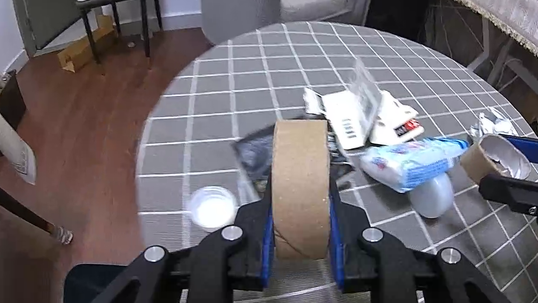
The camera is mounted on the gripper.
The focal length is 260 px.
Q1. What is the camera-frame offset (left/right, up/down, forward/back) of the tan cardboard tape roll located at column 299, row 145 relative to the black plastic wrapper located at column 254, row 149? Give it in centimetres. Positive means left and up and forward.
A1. [-3.0, 1.1, -7.6]

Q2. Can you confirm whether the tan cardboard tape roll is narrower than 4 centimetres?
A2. yes

